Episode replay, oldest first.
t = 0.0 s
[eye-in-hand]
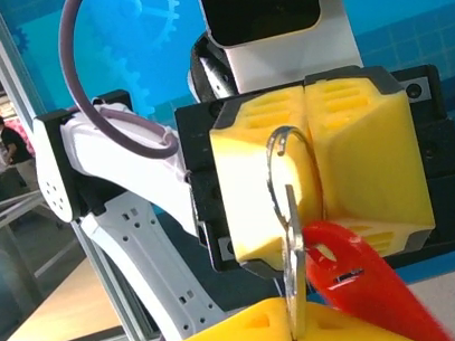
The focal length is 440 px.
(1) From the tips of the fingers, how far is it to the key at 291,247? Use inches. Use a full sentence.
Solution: The gap from the gripper tips to the key at 291,247 is around 0.9 in.
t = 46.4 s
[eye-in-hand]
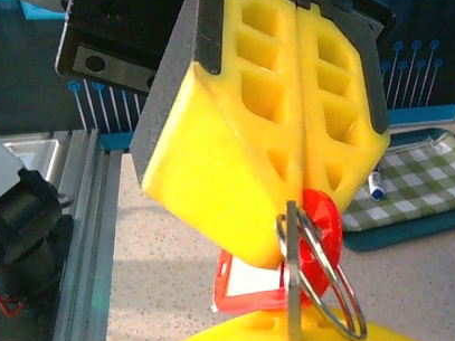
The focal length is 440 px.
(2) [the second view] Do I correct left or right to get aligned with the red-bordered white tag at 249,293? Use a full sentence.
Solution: Aligning the TCP with the red-bordered white tag at 249,293 requires a shift to the left.
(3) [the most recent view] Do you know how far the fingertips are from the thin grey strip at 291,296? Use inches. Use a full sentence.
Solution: The thin grey strip at 291,296 is located 1.0 in from the end effector's fingertips.
